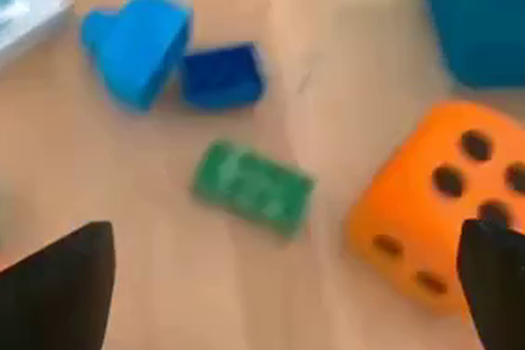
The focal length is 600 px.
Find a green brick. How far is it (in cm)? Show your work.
Pixel: (246, 183)
Endpoints: (202, 164), (306, 209)
Size in pixels = √((306 - 202)² + (209 - 164)²) = 113 px
Real size ≈ 6.2 cm
Depth = focal length × real size / size in pixels = 600 × 6.2 / 113 = 32.9 cm
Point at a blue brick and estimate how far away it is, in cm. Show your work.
Pixel: (134, 38)
Endpoints: (87, 14), (173, 66)
Size in pixels = √((173 - 87)² + (66 - 14)²) = 100 px
Real size ≈ 6.2 cm
Depth = focal length × real size / size in pixels = 600 × 6.2 / 100 = 37.2 cm
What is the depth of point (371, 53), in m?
0.399
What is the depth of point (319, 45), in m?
0.398
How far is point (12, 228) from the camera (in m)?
0.331
